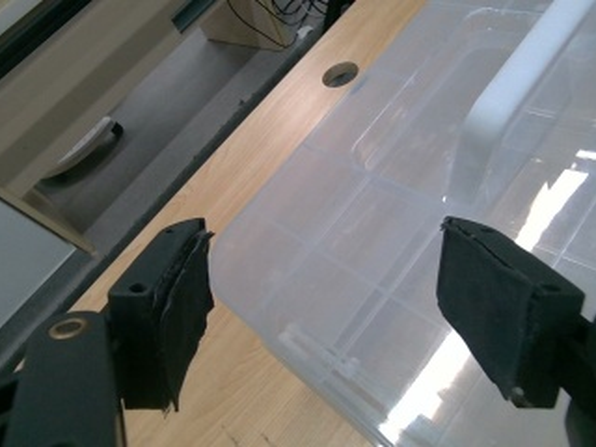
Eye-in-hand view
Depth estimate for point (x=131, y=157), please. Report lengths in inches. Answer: Roughly 64.0 in.
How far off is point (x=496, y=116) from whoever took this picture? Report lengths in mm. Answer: Roughly 132 mm.
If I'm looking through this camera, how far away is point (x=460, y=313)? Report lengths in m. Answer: Roughly 0.095 m.
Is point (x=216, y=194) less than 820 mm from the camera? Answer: Yes.
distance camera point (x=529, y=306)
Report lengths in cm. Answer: Roughly 7.2 cm.
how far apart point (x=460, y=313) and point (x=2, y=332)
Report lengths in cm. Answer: Roughly 157.1 cm.
